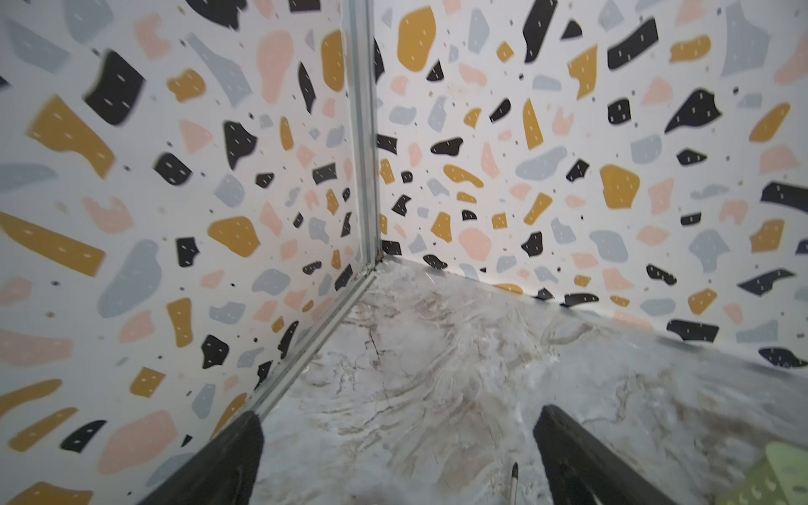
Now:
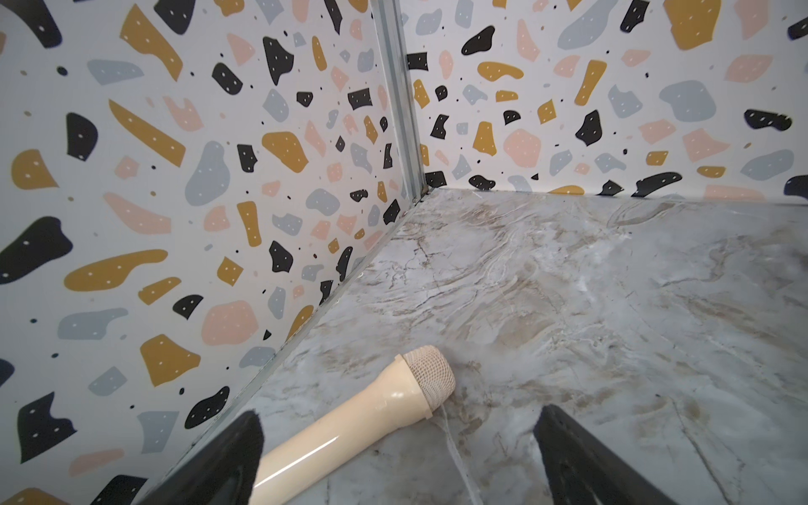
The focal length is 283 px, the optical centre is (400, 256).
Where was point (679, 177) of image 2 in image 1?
[597, 299]
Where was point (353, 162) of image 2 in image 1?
[310, 236]
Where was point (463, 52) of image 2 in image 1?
[432, 150]
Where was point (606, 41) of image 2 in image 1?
[554, 183]
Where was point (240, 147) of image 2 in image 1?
[179, 241]
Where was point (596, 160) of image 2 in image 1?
[536, 270]
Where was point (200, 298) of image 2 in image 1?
[101, 423]
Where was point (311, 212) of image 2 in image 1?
[256, 295]
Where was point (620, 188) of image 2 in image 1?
[552, 296]
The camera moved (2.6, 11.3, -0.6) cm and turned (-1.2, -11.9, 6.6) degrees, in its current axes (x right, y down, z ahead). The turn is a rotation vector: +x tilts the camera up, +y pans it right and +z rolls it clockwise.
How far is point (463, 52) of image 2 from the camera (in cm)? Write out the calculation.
Match in image 1: (432, 150)
Lens distortion: small, but non-square pixels can throw off triangulation
Estimated depth ≈ 42.2 cm
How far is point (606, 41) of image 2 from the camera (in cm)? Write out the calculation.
Match in image 1: (554, 183)
Lens distortion: small, but non-square pixels can throw off triangulation
Estimated depth ≈ 34.4 cm
